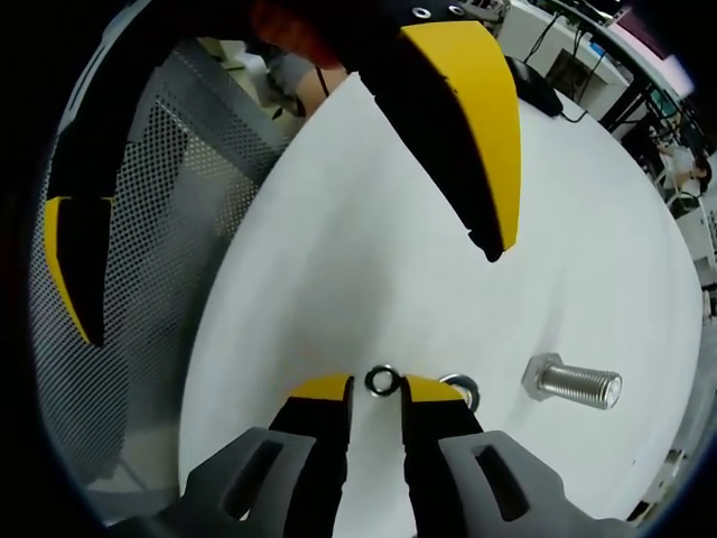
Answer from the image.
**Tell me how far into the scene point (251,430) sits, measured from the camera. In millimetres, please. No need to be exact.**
55 mm

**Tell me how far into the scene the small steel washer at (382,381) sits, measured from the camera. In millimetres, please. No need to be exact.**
123 mm

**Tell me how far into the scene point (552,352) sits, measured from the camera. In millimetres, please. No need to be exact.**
122 mm

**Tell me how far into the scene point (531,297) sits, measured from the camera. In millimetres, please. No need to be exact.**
130 mm

